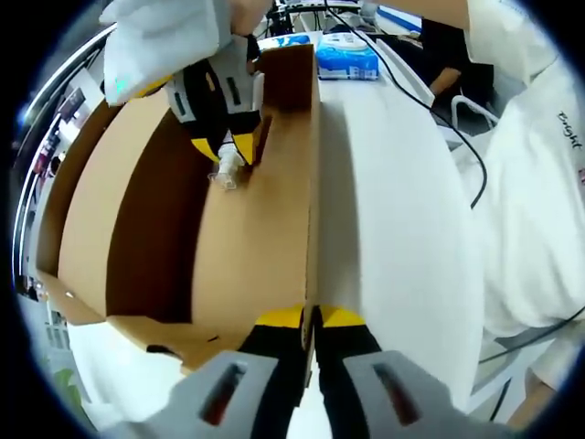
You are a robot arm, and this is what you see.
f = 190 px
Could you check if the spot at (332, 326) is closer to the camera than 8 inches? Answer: Yep
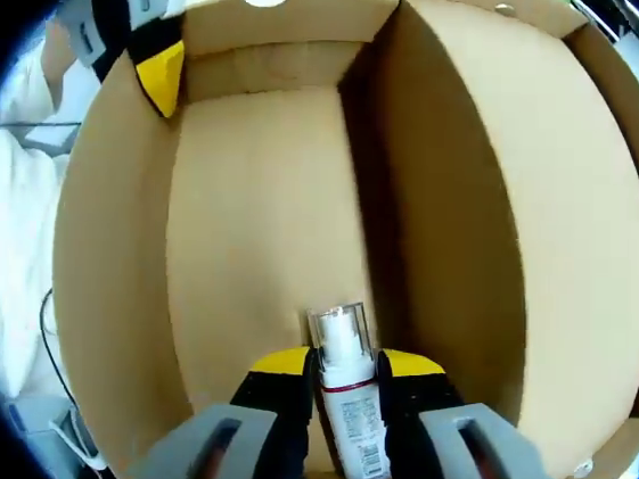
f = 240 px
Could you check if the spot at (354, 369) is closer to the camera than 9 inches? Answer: Yep
